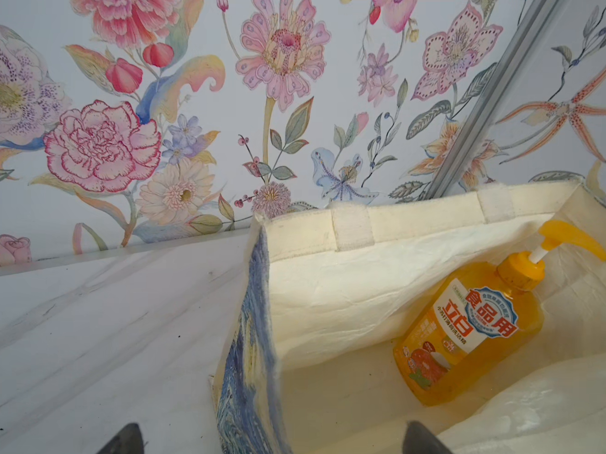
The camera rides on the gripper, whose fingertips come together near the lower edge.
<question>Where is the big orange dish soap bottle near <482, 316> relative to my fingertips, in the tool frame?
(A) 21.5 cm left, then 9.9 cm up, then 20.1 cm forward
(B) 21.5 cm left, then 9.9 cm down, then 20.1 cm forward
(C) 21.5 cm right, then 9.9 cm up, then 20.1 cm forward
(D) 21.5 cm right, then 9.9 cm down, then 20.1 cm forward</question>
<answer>D</answer>
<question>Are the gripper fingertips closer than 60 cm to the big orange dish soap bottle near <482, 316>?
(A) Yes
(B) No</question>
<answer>A</answer>
